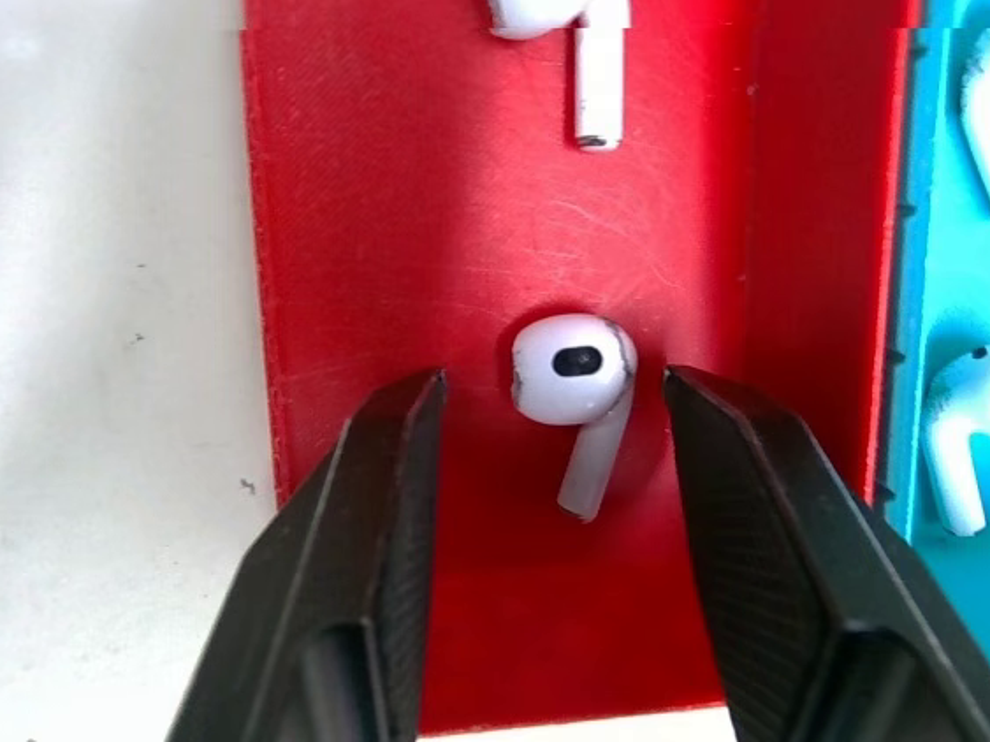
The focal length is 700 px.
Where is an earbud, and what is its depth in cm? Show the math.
Pixel: (574, 359)
Edge pixels: (574, 315), (574, 514)
Size in pixels = 514 - 315 = 199 px
Actual size ≈ 3.0 cm
Distance from the camera = focal length * actual size / size in pixels = 700 * 3.0 / 199 = 10.6 cm
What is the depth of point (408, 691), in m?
0.07
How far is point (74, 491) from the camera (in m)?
0.10
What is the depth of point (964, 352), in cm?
11.4
